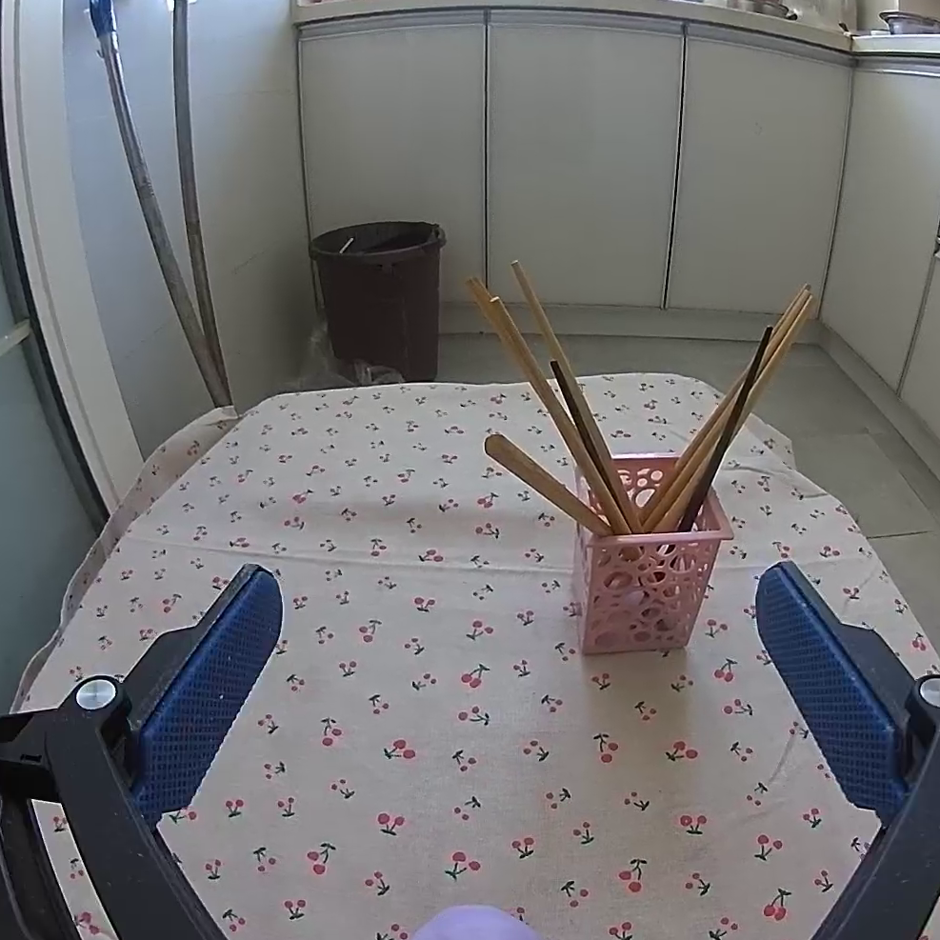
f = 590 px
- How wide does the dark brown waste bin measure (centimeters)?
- 22.1 cm
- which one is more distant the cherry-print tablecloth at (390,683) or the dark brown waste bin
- The dark brown waste bin
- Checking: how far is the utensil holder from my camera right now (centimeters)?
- 30.6 cm
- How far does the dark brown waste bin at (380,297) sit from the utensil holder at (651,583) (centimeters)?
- 82.7 cm
